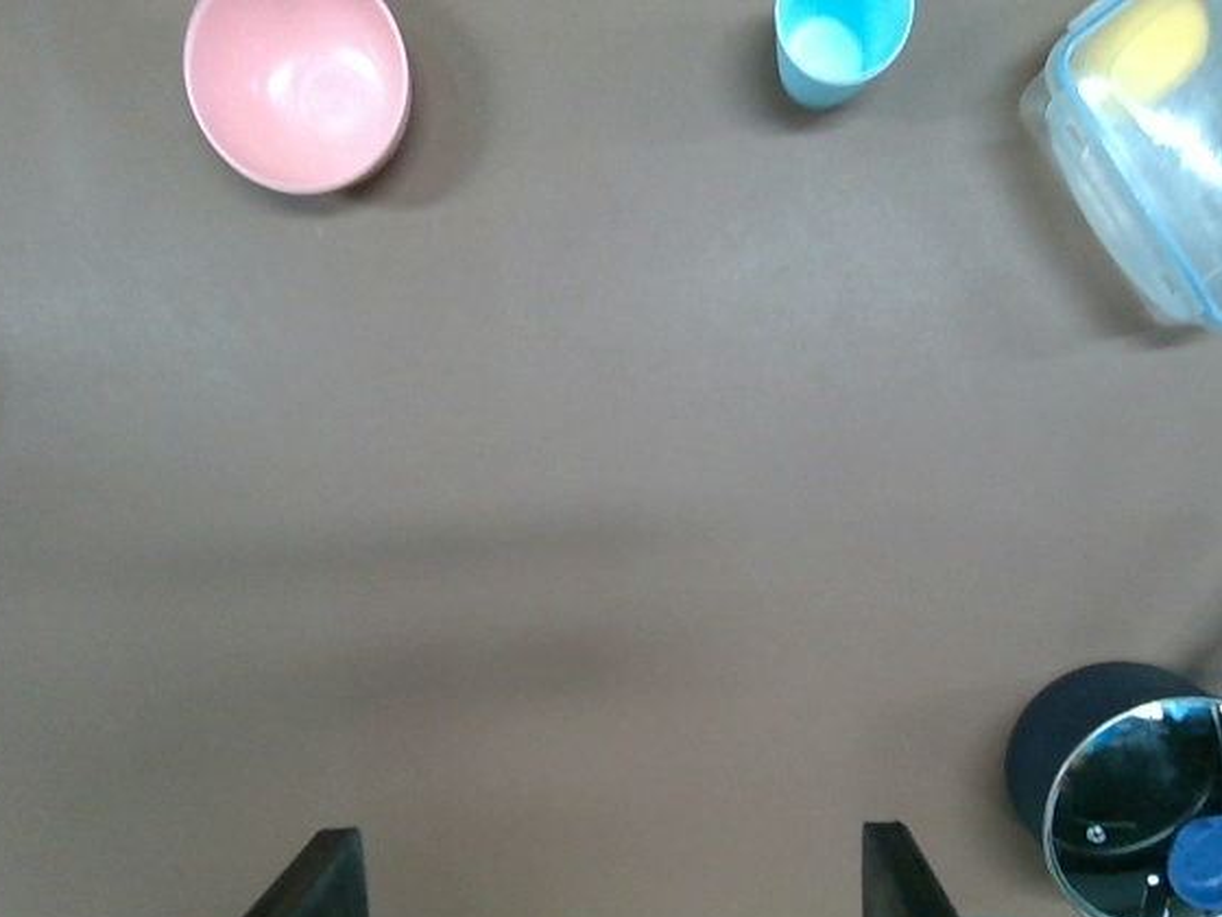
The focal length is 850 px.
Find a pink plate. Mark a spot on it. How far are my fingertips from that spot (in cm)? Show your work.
Where the fingertips would meet: at (617, 835), depth ≈ 16.4 cm
Pink plate: at (297, 81), depth ≈ 54.1 cm
Ahead = object depth - fingertip depth = 54.1 - 16.4 = 37.7 cm
Right of the fingertips ≈ -23.2 cm
Down from the fingertips ≈ -34.8 cm
Total distance = √(ahead² + right² + down²) = √(37.7² + (-23.2)² + (-34.8)²) = 56.3 cm
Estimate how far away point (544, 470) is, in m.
0.592
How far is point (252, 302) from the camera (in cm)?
57.8
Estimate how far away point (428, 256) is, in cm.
56.9
